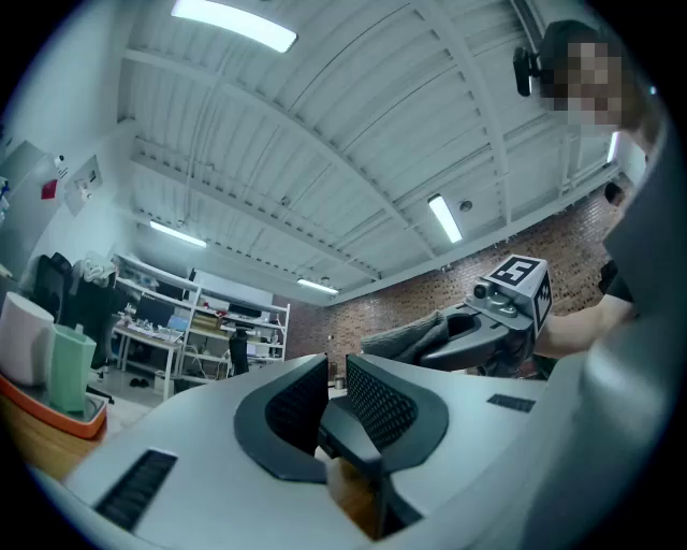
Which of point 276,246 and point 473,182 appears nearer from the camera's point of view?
point 473,182

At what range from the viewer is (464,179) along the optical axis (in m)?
1.66

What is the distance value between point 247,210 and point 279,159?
3.080ft

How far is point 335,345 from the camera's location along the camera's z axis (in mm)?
3770

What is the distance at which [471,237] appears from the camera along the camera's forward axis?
8.194 feet

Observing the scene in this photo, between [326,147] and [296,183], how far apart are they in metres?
0.70

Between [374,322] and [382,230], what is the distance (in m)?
1.98

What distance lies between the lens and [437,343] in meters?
0.14

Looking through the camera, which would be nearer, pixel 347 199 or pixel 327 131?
pixel 327 131

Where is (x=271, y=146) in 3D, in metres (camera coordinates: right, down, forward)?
(-0.824, -1.498, 1.509)

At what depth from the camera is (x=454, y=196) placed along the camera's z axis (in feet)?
6.18

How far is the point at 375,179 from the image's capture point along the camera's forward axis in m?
1.89

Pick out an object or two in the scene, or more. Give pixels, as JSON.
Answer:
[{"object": "bunched cloth", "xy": [413, 336]}]

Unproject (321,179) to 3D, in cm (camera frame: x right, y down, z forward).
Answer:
(-26.4, -123.8, 192.3)

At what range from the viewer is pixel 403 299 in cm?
327.2

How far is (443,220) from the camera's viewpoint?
201.6cm

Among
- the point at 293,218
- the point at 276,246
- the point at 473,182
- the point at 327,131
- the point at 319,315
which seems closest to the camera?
the point at 327,131

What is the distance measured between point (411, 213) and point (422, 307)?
1820mm
